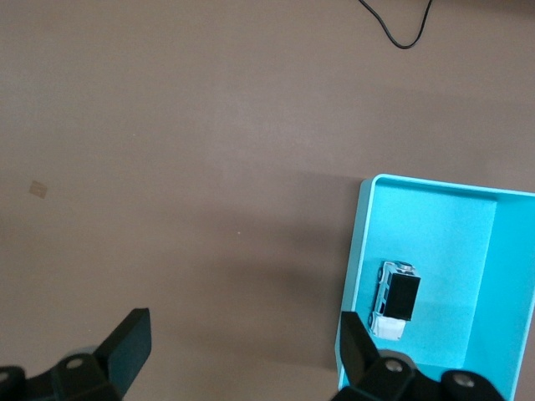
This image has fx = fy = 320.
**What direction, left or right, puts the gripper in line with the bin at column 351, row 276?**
Right.

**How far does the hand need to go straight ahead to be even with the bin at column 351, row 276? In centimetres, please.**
31.6 cm.

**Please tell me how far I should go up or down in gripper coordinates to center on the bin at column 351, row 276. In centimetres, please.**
Down: 9.0 cm.

